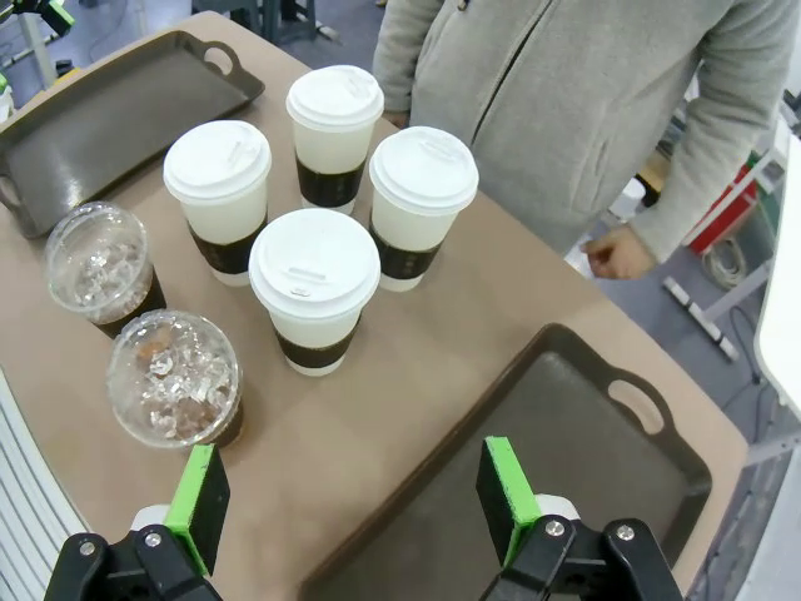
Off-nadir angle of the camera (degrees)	29
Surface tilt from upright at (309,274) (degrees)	89
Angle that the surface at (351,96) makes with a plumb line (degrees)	85
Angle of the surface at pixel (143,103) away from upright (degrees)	90
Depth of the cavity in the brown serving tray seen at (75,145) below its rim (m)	0.022
